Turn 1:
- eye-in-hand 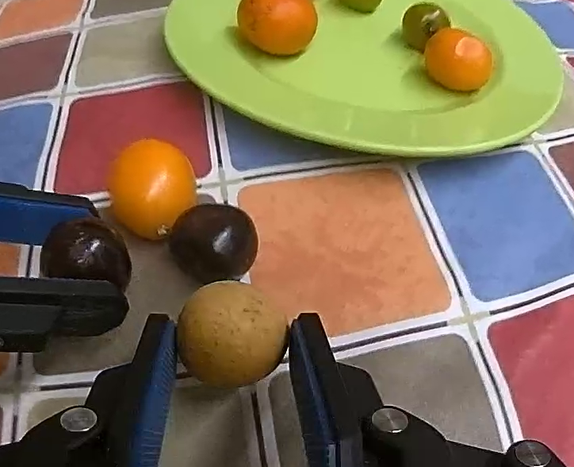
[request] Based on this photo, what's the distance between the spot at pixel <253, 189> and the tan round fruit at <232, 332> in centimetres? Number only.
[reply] 8.5
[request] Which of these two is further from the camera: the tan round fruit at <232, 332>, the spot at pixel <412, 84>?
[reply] spot at pixel <412, 84>
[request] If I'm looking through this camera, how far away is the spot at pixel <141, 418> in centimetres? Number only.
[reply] 8.2
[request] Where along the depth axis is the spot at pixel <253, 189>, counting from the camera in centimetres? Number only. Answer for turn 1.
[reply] 19.0
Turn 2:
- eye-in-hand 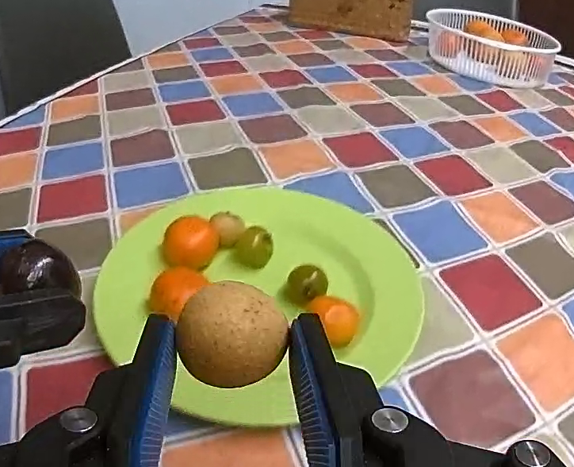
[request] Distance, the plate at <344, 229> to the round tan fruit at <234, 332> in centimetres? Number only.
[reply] 27.3
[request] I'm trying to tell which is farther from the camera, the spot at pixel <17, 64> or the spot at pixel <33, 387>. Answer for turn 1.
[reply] spot at pixel <17, 64>
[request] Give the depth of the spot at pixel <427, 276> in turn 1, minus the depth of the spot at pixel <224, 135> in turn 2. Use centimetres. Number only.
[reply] -36.4
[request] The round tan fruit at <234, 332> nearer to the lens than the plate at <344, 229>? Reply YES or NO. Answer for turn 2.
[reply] YES
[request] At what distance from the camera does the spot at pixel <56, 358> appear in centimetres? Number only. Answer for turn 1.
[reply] 14.3
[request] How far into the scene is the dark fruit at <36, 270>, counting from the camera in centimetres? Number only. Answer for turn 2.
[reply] 13.1
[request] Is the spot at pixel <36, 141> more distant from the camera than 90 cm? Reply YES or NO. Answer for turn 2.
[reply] NO
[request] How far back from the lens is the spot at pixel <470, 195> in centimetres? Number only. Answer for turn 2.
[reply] 45.9
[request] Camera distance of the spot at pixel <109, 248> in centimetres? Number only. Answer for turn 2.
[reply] 36.9
